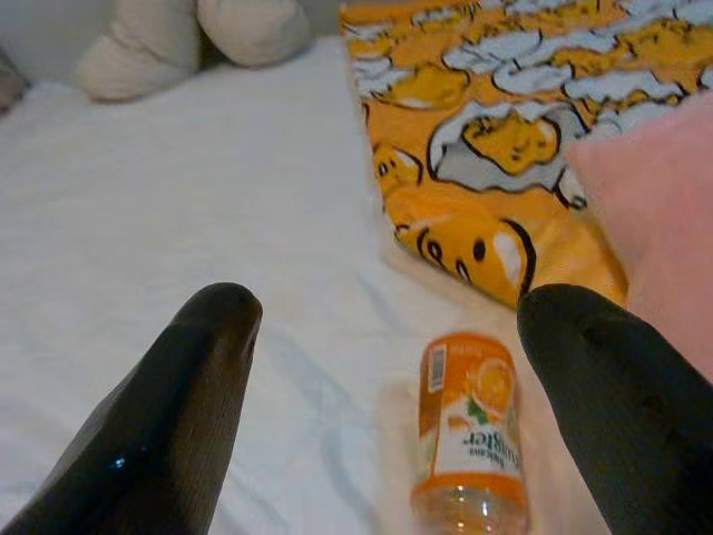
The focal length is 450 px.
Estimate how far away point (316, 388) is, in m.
0.306
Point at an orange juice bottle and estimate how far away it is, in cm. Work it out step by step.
Position in the image: (467, 440)
Endpoints: (418, 433), (518, 433)
Span in pixels = 518 − 418 = 100 px
Actual span ≈ 5.0 cm
Distance = focal length × actual span ÷ span in pixels = 450 × 5.0 ÷ 100 = 22.5 cm
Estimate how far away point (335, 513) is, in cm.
24.1
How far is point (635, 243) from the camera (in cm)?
23.3
